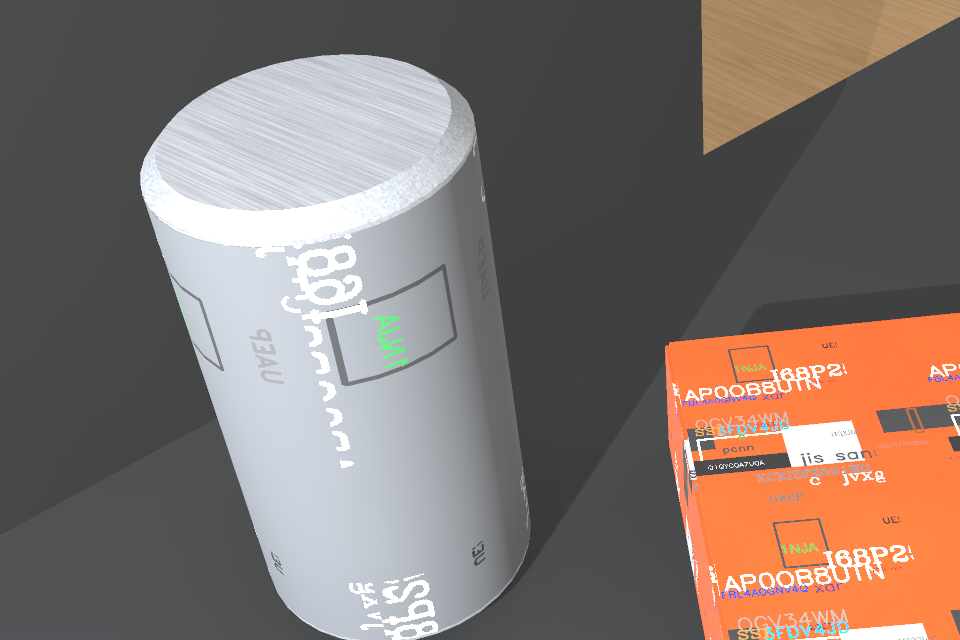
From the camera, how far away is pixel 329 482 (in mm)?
266

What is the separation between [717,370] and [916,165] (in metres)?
0.161

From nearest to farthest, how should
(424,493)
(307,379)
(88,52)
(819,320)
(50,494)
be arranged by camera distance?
1. (307,379)
2. (424,493)
3. (819,320)
4. (88,52)
5. (50,494)

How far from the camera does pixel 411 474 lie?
0.879ft

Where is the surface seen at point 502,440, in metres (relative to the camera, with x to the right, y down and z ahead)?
(0.005, 0.027, 0.286)

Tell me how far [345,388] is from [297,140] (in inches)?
1.90

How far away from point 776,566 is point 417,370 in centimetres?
8.4

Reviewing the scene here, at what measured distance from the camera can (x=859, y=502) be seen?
0.900 feet

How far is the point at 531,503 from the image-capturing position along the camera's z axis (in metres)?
0.333

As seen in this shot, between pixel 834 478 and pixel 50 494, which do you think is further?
pixel 50 494

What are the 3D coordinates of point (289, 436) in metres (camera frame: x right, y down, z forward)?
(-0.038, 0.023, 0.260)

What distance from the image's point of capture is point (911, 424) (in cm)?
29.0

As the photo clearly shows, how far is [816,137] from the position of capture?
1.480 ft

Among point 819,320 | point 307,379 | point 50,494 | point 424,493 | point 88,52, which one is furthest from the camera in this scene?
point 50,494

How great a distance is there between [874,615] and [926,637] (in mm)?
10

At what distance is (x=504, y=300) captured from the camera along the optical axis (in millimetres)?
400

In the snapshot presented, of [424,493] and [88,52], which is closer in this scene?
[424,493]

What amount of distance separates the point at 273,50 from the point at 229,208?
50.3 centimetres

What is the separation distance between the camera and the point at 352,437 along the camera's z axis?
0.847 ft

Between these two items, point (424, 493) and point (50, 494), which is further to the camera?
point (50, 494)

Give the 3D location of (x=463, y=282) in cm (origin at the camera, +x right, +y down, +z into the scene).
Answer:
(-0.3, -0.7, 25.3)

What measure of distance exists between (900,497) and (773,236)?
0.491ft

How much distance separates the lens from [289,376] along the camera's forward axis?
24.9 centimetres
